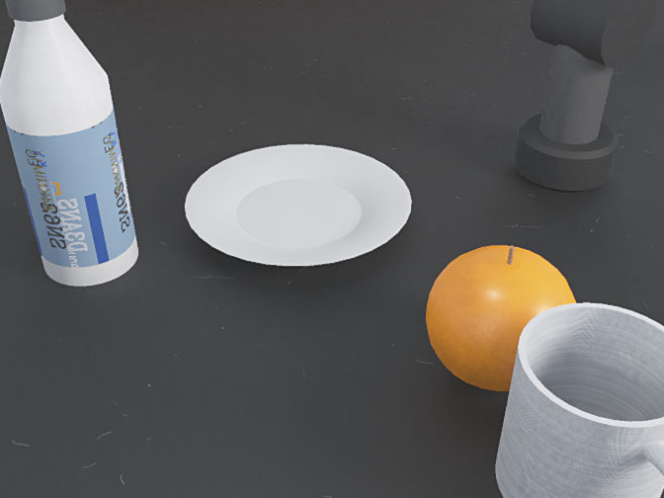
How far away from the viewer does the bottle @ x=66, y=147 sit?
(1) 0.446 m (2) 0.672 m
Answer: 1
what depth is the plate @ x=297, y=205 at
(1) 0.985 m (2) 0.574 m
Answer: 2
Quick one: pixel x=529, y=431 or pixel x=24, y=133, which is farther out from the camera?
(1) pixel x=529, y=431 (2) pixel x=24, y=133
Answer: 2
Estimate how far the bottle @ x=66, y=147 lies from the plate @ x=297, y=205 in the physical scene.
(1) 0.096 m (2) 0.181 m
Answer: 2
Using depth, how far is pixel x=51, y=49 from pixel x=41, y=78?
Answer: 0.017 m
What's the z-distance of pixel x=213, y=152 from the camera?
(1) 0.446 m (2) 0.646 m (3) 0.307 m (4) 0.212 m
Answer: 2
